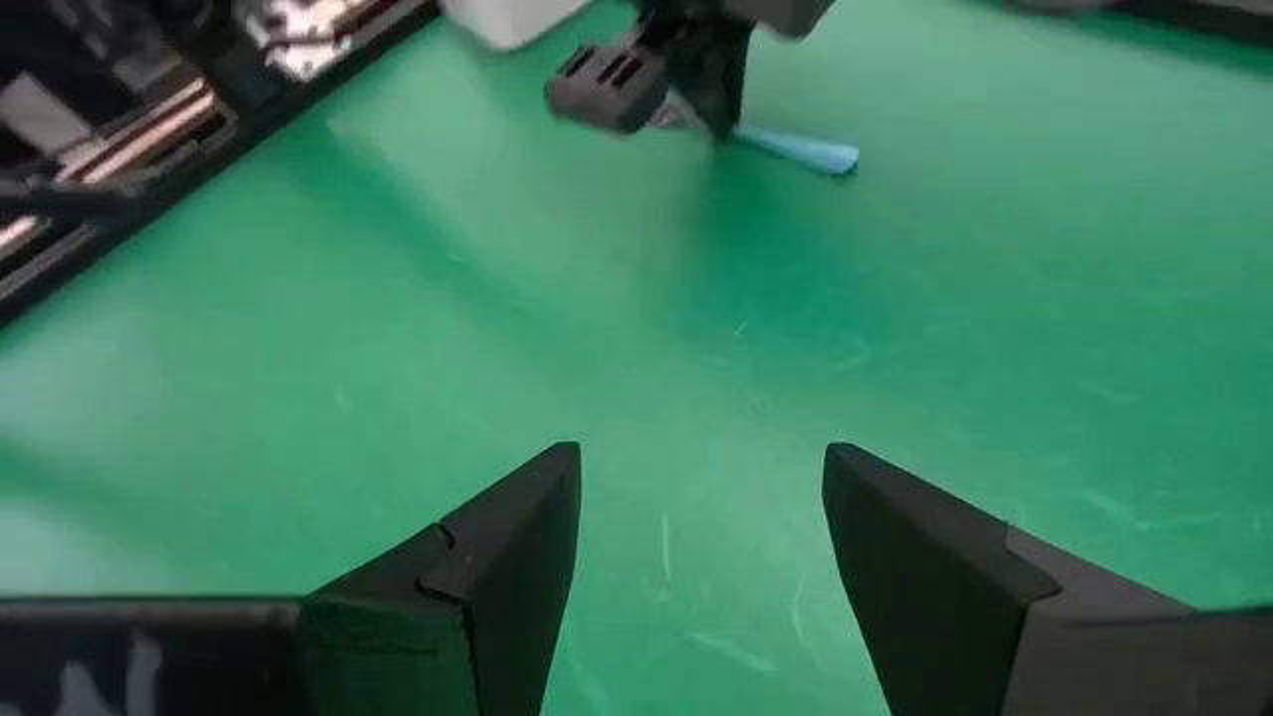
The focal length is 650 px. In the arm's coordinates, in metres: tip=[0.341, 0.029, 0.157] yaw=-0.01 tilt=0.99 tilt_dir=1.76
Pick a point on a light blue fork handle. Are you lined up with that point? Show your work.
Light blue fork handle: pixel (828, 158)
Going straight down, the gripper lands at: (808, 649)
Offset right in the picture ~ 0.046 m
Offset up in the picture ~ 0.250 m
Picture right, in the arm's axes = (cos(yaw), sin(yaw)) = (cos(-0.01), sin(-0.01)) = (1.000, -0.010)
Picture up, in the arm's axes = (-sin(yaw), cos(yaw)) = (0.010, 1.000)
Move = offset right * picture right + offset up * picture up = 0.046 * (1.000, -0.010) + 0.250 * (0.010, 1.000) = (0.049, 0.250) m
New position = tip + move = (0.341, 0.029) + (0.049, 0.250) = (0.390, 0.279) m
Distance to move = sqrt(0.049**2 + 0.250**2) = 0.255 m
Lined up (within 0.02 m)? 0.255 >= 0.02, so no
